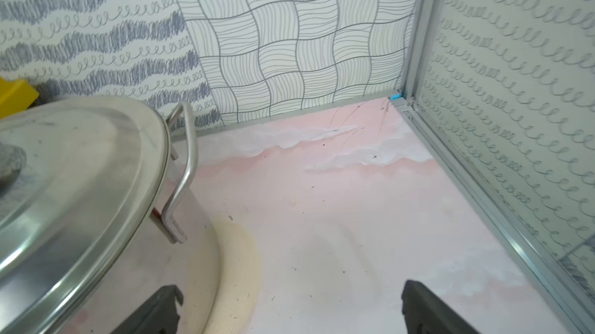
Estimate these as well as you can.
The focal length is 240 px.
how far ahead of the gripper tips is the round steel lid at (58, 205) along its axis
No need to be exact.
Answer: 59 mm.
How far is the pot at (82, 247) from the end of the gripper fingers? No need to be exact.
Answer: 124 mm.
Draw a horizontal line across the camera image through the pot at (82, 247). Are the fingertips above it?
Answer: No.
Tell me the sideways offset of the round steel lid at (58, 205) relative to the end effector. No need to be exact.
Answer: 144 mm left.
